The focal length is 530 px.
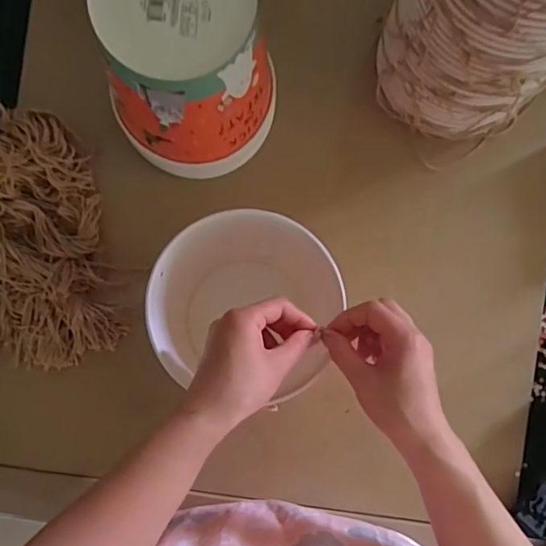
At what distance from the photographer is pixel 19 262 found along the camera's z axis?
1.708 ft

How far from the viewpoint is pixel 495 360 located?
55.9 centimetres

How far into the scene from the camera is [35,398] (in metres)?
0.56

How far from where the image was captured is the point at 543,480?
537 millimetres

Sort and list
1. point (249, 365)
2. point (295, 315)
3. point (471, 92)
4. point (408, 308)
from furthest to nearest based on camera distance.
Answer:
point (408, 308)
point (471, 92)
point (295, 315)
point (249, 365)

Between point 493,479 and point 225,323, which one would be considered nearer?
point 225,323

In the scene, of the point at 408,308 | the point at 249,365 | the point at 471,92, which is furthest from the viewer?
the point at 408,308

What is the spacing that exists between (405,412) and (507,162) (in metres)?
0.36

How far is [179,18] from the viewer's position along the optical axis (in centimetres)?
44.9

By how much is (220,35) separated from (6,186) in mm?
238

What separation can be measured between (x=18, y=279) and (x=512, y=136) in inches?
21.35

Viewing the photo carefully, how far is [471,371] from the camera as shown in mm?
560

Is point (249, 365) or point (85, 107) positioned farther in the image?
point (85, 107)

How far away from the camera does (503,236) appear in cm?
57.3

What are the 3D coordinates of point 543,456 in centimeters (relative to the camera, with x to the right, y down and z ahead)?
(29.4, 20.1, 54.4)

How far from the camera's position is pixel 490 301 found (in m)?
0.56

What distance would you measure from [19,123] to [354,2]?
0.36 metres

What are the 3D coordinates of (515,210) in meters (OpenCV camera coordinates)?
(0.260, -0.061, 0.582)

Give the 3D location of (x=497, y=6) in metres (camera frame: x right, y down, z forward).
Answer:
(0.161, -0.185, 0.414)

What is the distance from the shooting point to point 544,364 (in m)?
0.58

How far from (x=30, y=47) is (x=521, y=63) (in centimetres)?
48.7

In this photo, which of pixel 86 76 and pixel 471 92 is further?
pixel 86 76

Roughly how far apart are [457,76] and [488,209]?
0.483 feet
